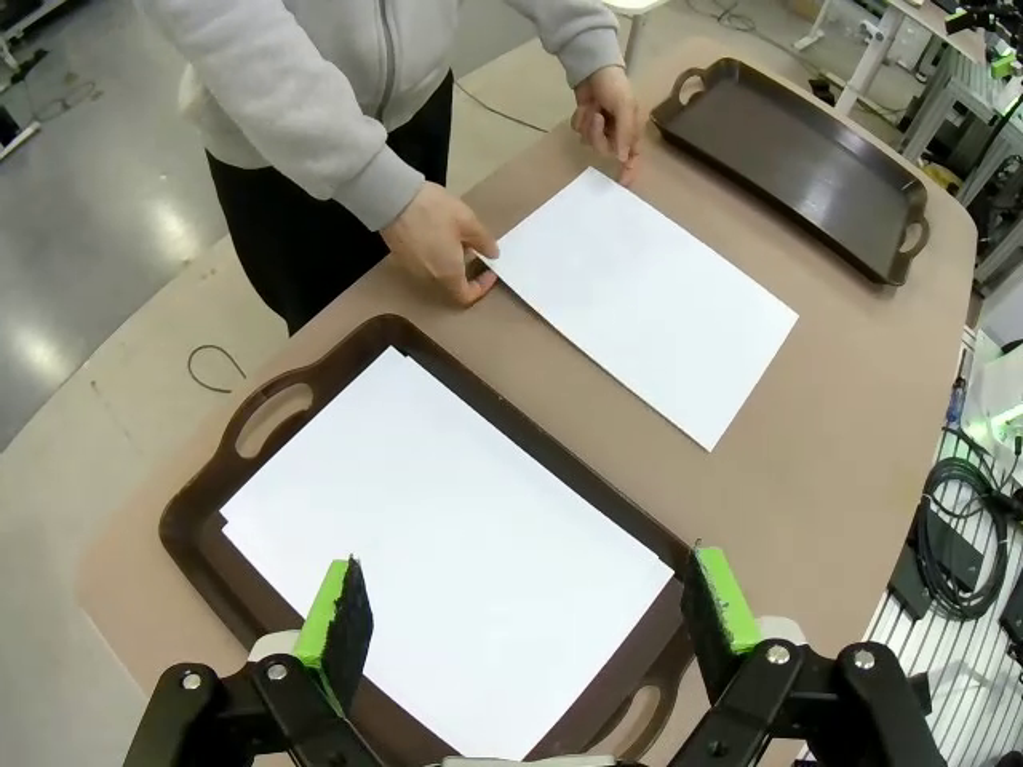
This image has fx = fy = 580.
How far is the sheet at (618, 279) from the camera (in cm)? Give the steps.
Physical size ≈ 29.2 cm
Edge pixels: (534, 214), (755, 384)
Apparent size = sqrt((755 - 534)^2 + (384 - 214)^2) = 279 px
Distance = focal length * physical size / apparent size = 580 * 29.2 / 279 = 60.7 cm
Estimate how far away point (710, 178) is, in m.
0.665
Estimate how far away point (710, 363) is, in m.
0.540
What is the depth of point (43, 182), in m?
1.814
